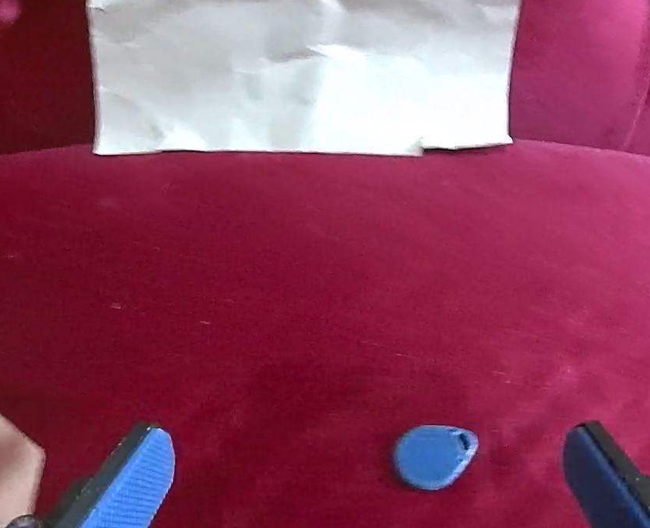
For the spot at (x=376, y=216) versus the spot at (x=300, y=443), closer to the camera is the spot at (x=300, y=443).
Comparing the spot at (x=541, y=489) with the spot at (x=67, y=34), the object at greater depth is the spot at (x=67, y=34).
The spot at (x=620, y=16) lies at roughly 26.9 cm from the camera.
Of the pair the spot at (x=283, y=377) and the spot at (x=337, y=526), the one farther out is the spot at (x=283, y=377).
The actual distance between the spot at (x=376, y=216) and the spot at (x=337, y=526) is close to 16.9 cm.
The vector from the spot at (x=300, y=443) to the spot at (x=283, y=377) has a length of 3.3 cm.
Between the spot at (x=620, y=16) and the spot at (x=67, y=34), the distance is 42.4 cm.
